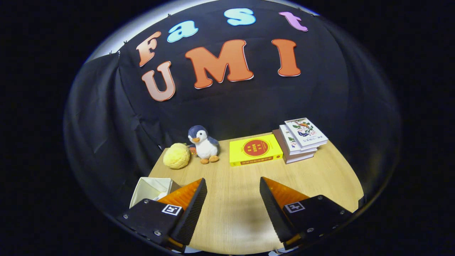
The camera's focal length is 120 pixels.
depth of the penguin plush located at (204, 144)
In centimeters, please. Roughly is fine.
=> It's roughly 58 cm from the lens.
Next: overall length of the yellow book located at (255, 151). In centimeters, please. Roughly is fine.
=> Roughly 26 cm.
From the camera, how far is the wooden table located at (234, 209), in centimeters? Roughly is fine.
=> Around 34 cm.
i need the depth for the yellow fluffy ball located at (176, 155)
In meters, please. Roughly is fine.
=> Depth: 0.56 m.
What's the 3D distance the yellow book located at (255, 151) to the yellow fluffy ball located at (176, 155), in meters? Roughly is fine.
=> About 0.41 m apart.
